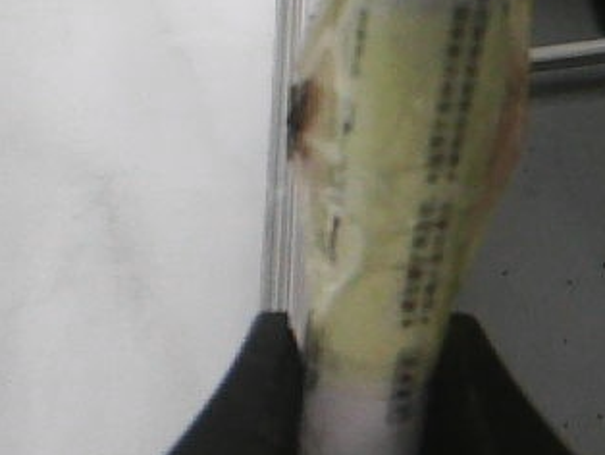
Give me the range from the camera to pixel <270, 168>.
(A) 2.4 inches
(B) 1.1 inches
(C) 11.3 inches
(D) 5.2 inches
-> (C)
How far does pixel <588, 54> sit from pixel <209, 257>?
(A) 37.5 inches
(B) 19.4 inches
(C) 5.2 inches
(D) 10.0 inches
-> (A)
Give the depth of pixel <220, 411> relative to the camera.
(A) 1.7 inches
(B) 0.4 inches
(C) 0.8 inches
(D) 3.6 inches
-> (D)
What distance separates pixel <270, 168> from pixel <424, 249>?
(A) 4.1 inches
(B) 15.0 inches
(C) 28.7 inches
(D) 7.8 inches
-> (D)
